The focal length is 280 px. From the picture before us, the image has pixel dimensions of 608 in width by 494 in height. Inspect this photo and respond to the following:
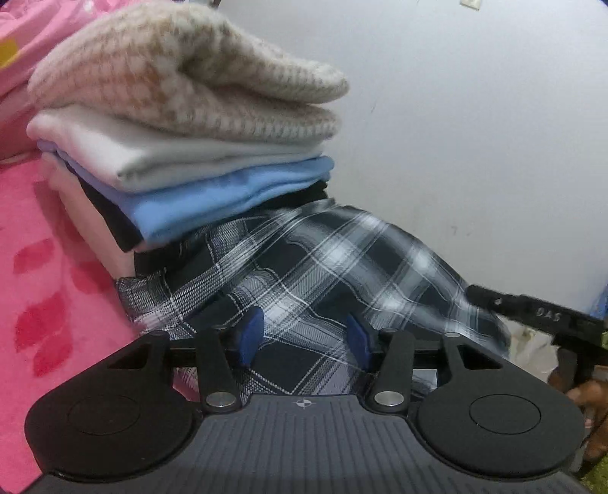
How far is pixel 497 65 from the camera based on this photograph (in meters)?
0.715

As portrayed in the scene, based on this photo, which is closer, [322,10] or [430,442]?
[430,442]

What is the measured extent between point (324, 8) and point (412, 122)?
2.371ft

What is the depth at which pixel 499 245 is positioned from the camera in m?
0.883

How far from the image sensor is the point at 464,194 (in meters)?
0.916

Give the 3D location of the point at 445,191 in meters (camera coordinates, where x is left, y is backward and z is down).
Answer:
(-0.523, -0.949, -0.224)

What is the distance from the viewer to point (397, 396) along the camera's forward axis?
0.062 metres

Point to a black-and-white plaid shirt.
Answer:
[323,258]

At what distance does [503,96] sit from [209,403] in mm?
1194

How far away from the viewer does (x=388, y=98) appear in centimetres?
96.5

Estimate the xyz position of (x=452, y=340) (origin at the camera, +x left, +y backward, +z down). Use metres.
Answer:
(-0.053, -0.089, 0.032)

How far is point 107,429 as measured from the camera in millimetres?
41

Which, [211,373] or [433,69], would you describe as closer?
[211,373]

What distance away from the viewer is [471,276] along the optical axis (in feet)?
3.146

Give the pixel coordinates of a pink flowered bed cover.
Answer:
(49, 288)

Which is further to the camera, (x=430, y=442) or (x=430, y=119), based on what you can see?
(x=430, y=119)

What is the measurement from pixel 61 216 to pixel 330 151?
1.011 meters

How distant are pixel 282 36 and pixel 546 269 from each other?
5.099 ft

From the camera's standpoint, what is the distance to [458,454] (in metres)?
0.039

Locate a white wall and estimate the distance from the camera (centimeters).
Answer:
(475, 114), 82.0 centimeters
